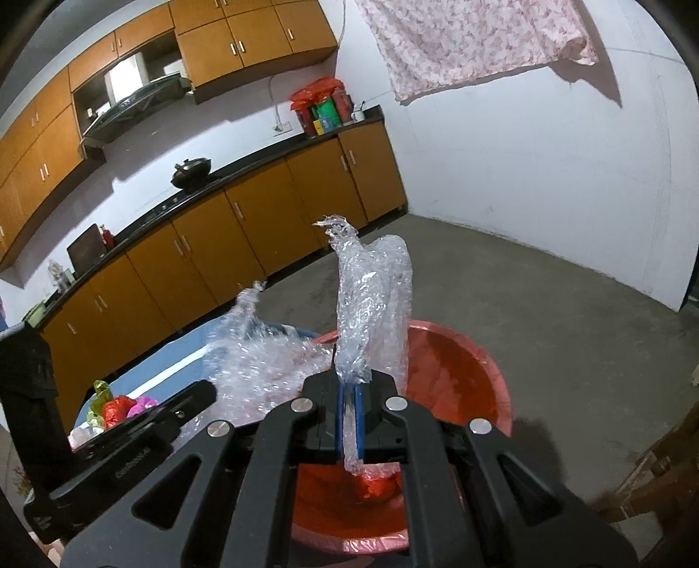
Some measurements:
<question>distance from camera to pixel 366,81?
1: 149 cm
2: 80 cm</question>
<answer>1</answer>
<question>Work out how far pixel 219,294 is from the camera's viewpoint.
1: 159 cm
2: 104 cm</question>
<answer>1</answer>
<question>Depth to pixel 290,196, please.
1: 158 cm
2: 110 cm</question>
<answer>1</answer>
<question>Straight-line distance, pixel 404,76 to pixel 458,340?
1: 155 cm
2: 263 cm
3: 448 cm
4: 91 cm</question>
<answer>1</answer>
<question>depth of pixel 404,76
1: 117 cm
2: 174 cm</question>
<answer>1</answer>
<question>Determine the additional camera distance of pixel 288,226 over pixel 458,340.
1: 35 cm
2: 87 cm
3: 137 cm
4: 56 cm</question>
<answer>3</answer>
